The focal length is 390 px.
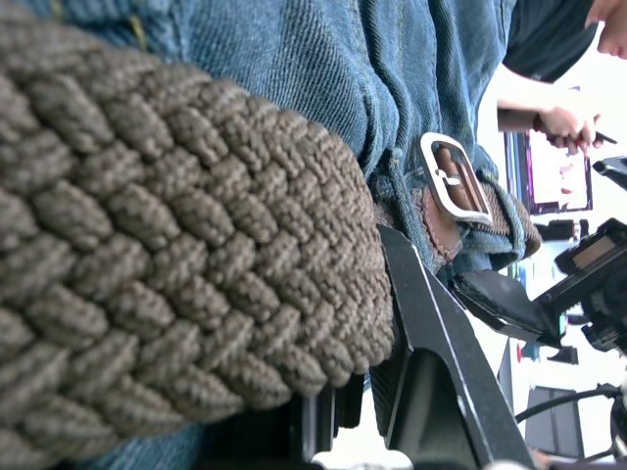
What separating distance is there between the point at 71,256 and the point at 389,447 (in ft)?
0.193

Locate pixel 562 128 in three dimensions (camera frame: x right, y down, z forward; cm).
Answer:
(54.7, -22.5, 81.8)

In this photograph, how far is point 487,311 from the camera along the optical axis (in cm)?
17.6

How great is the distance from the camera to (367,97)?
0.320ft

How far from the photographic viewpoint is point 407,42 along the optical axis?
0.150 m

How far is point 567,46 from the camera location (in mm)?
803

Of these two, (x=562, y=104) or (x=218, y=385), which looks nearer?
(x=218, y=385)

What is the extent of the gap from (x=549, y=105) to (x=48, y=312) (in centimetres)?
98.4

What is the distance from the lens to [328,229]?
5.6cm

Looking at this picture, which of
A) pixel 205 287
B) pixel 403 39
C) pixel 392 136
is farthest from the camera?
pixel 403 39

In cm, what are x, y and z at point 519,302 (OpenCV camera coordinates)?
(10.5, 3.4, 19.0)

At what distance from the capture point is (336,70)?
0.087 m

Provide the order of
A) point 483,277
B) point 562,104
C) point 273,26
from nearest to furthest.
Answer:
point 273,26, point 483,277, point 562,104

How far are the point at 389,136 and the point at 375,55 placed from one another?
31 mm

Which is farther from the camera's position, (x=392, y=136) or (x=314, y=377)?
(x=392, y=136)

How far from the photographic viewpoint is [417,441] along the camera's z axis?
0.062 metres

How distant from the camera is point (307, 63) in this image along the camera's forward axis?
0.274 ft

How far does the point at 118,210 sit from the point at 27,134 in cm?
1.1

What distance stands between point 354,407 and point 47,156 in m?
0.056

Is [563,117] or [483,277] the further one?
[563,117]

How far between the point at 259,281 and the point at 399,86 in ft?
0.349

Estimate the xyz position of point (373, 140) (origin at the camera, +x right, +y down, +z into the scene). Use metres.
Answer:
(0.017, -0.025, 0.102)

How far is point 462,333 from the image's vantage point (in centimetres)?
6.3
